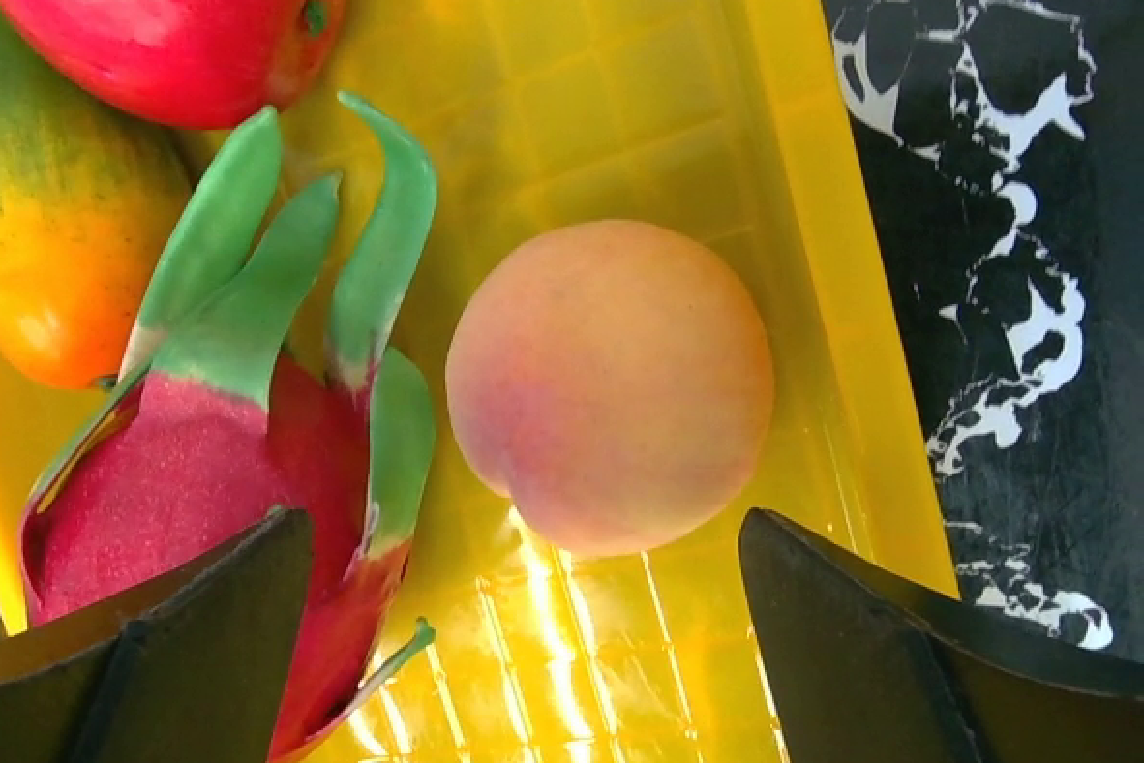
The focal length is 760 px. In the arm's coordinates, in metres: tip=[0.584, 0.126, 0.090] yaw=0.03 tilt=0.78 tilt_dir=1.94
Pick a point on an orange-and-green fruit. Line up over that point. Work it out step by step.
Orange-and-green fruit: pixel (41, 208)
Spot straight below the gripper: (529, 522)
Offset right in the image ≈ -0.132 m
Offset up in the image ≈ 0.070 m
Image right, in the arm's axes = (cos(yaw), sin(yaw)) = (cos(0.03), sin(0.03)) = (1.000, 0.030)
Image up, in the arm's axes = (-sin(yaw), cos(yaw)) = (-0.030, 1.000)
Move = offset right × image right + offset up × image up = -0.132 × (1.000, 0.030) + 0.070 × (-0.030, 1.000) = (-0.134, 0.066) m
New position = tip + move = (0.584, 0.126) + (-0.134, 0.066) = (0.450, 0.192) m
Distance to move = √((-0.134)² + 0.066²) = 0.149 m
Lined up to begin with (within 0.02 m)? 0.149 ≥ 0.02, so no
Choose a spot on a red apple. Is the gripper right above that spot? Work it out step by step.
Red apple: pixel (177, 24)
Spot straight below the gripper: (529, 522)
Offset right in the image ≈ -0.081 m
Offset up in the image ≈ 0.105 m
Image right, in the arm's axes = (cos(yaw), sin(yaw)) = (cos(0.03), sin(0.03)) = (1.000, 0.030)
Image up, in the arm's axes = (-sin(yaw), cos(yaw)) = (-0.030, 1.000)
Move = offset right × image right + offset up × image up = -0.081 × (1.000, 0.030) + 0.105 × (-0.030, 1.000) = (-0.084, 0.103) m
New position = tip + move = (0.584, 0.126) + (-0.084, 0.103) = (0.500, 0.229) m
Distance to move = √((-0.084)² + 0.103²) = 0.133 m
Lined up (within 0.02 m)? 0.133 ≥ 0.02, so no
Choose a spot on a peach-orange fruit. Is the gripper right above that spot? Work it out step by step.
Peach-orange fruit: pixel (608, 386)
Spot straight below the gripper: (529, 522)
Offset right in the image ≈ 0.016 m
Offset up in the image ≈ 0.028 m
Image right, in the arm's axes = (cos(yaw), sin(yaw)) = (cos(0.03), sin(0.03)) = (1.000, 0.030)
Image up, in the arm's axes = (-sin(yaw), cos(yaw)) = (-0.030, 1.000)
Move = offset right × image right + offset up × image up = 0.016 × (1.000, 0.030) + 0.028 × (-0.030, 1.000) = (0.015, 0.028) m
New position = tip + move = (0.584, 0.126) + (0.015, 0.028) = (0.599, 0.154) m
Distance to move = √(0.015² + 0.028²) = 0.032 m
Lined up (within 0.02 m)? 0.032 ≥ 0.02, so no
